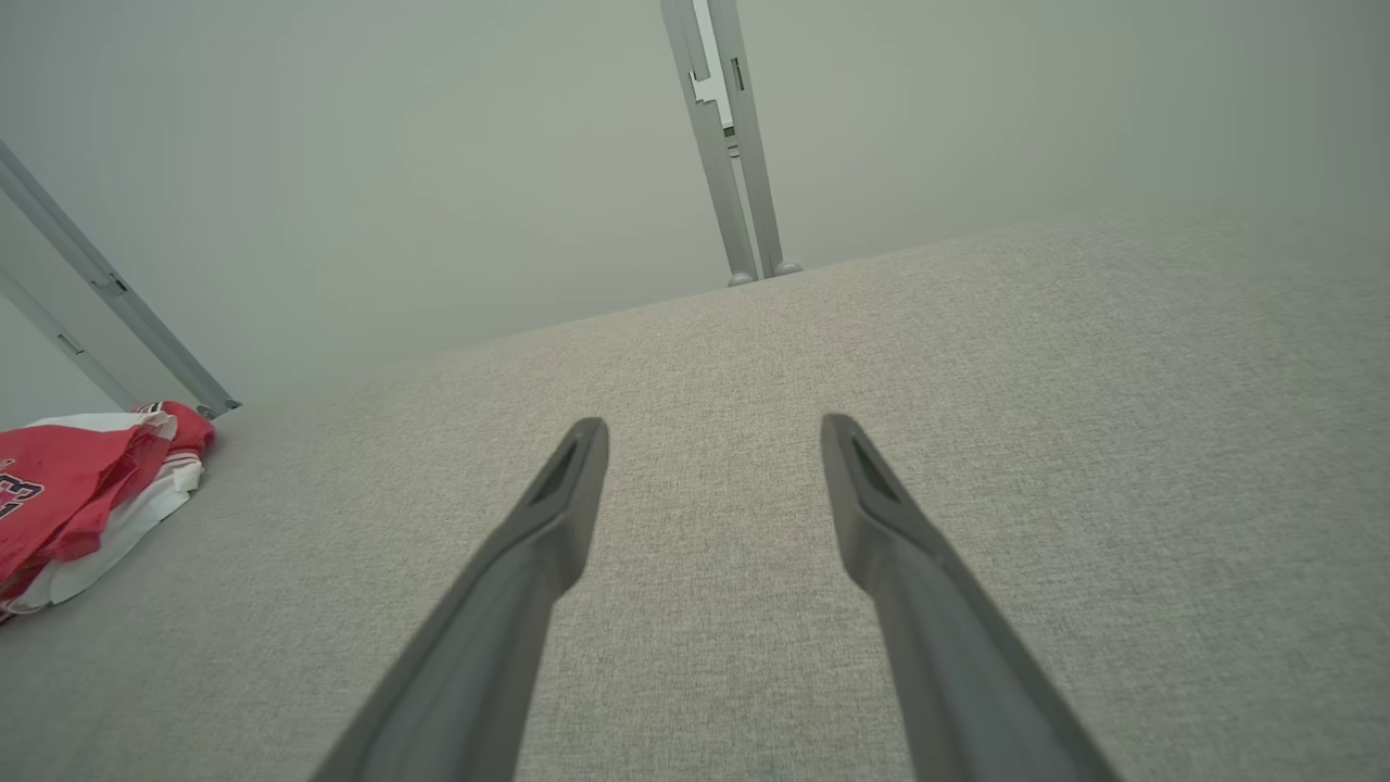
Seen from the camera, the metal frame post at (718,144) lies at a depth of 0.683 m.
